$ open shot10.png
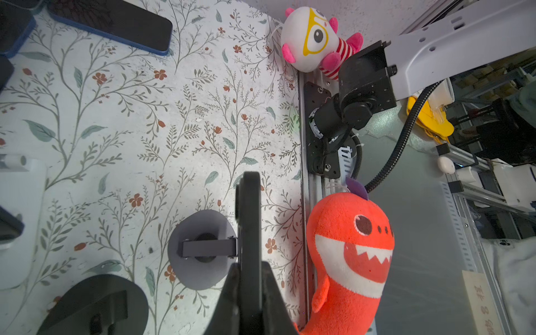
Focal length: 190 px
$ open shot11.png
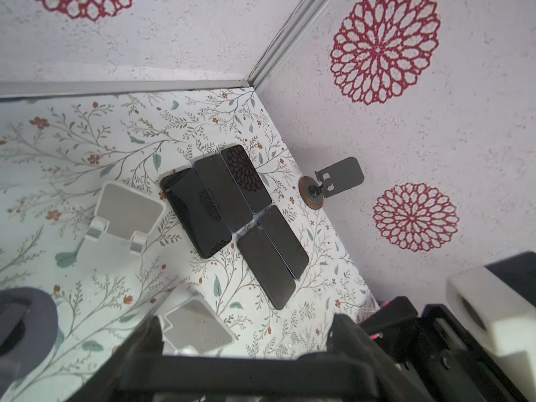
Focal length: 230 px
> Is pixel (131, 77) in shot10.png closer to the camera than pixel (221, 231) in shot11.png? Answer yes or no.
yes
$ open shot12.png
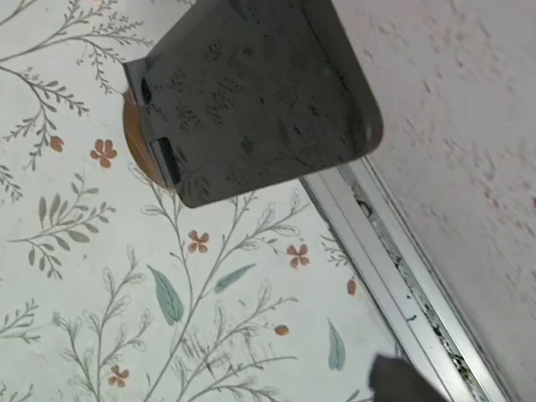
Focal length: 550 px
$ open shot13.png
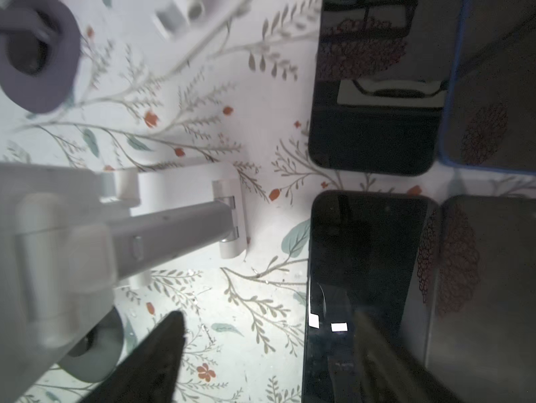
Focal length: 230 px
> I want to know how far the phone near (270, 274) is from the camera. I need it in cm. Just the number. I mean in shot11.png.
43.6
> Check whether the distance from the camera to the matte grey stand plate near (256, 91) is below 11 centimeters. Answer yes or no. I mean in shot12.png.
no
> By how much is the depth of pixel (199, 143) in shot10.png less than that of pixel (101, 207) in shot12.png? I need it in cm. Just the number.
6.6
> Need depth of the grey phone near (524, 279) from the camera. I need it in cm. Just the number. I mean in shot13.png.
12.1
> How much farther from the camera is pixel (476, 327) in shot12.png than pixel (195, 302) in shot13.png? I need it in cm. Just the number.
25.2
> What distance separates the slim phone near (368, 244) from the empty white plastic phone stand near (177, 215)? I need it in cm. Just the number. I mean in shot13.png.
11.0
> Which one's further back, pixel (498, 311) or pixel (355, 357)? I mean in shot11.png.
pixel (498, 311)
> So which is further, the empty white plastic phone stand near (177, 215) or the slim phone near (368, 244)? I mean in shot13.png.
slim phone
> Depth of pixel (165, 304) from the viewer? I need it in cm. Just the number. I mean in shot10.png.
20.4
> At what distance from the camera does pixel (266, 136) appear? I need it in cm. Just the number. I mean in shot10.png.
33.1
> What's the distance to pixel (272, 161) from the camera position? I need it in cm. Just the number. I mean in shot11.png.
57.7
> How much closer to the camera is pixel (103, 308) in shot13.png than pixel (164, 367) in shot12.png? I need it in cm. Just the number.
26.5
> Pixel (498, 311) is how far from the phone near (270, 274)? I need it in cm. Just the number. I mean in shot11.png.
34.2
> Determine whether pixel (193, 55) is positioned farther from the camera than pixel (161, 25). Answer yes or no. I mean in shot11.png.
yes
